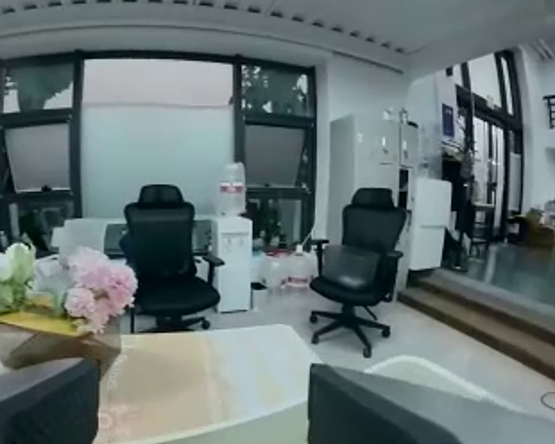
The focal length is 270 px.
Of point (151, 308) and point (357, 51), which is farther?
point (357, 51)

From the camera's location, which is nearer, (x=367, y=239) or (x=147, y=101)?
(x=367, y=239)

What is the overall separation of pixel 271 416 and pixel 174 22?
9.570 feet

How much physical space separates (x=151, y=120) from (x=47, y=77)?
4.128ft

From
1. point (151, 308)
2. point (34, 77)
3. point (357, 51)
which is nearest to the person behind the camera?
point (151, 308)

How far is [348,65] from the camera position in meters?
2.943

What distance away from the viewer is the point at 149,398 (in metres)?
0.315

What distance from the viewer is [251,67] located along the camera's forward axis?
2.821 metres

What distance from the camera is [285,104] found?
119.51 inches

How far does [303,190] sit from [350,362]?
202.9 centimetres

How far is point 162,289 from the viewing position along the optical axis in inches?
63.03

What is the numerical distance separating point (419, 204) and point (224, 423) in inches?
121.42

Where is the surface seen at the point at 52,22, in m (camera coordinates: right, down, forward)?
(-1.914, -1.918, 1.610)

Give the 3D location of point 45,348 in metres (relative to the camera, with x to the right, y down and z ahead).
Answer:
(-0.339, 0.193, 0.285)

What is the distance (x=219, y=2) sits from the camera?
216.6cm

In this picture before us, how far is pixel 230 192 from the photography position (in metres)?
2.220

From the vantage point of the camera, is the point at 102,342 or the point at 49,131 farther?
the point at 49,131

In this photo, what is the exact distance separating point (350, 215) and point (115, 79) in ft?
8.555

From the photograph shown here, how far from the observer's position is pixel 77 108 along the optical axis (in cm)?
212.5

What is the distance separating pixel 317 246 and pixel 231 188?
83.0 cm

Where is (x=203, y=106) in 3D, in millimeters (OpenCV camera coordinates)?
(-737, -1230, 2659)

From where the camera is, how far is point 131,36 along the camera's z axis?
6.785 ft

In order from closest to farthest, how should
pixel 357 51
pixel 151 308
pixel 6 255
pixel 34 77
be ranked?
pixel 6 255
pixel 151 308
pixel 34 77
pixel 357 51
